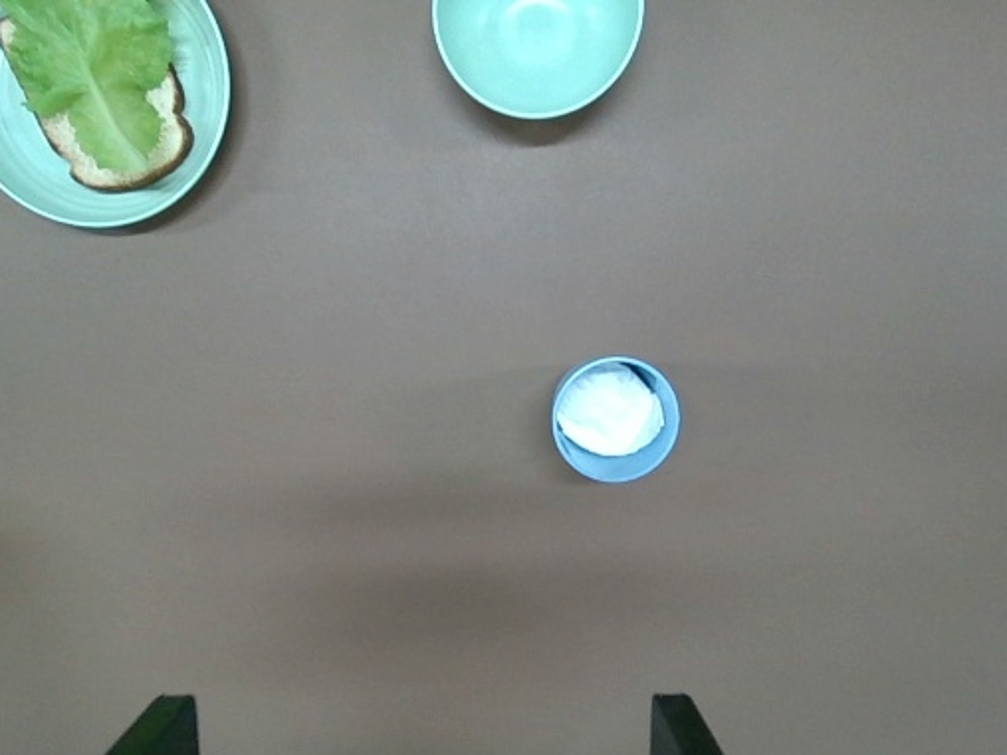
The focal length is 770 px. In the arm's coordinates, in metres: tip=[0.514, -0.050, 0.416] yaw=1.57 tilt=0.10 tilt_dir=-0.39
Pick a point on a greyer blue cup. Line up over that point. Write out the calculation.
Greyer blue cup: at (619, 419)
Spot straight below the gripper: (483, 400)
Error right in the picture ≈ 0.100 m
Error up in the picture ≈ -0.013 m
Picture right, in the arm's axes = (cos(yaw), sin(yaw)) = (cos(1.57), sin(1.57)) = (0.001, 1.000)
Picture up, in the arm's axes = (-sin(yaw), cos(yaw)) = (-1.000, 0.001)
Move = error right · picture right + error up · picture up = 0.100 · (0.001, 1.000) + (-0.013) · (-1.000, 0.001) = (0.013, 0.100) m
Goal = tip + move = (0.514, -0.050) + (0.013, 0.100) = (0.527, 0.050) m
Distance to move = √(0.013² + 0.100²) = 0.101 m
Lined up to begin with (within 0.02 m)? 0.101 ≥ 0.02, so no
